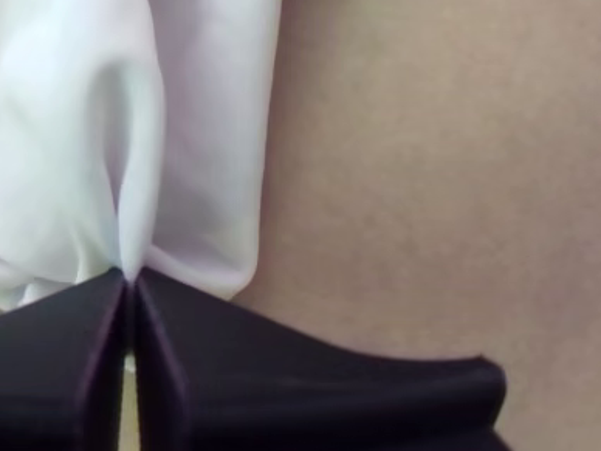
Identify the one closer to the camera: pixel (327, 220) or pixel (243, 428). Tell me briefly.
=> Going with pixel (243, 428).
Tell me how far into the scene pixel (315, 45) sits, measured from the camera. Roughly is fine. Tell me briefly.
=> The depth is 5 in.
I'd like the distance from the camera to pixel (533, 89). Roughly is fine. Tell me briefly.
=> The depth is 5 in.
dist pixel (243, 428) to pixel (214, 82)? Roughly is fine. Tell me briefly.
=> About 4 in apart.
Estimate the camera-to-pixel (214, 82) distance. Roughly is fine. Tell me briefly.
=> Roughly 5 in from the viewpoint.
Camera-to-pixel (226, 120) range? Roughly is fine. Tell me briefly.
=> That's 5 in.
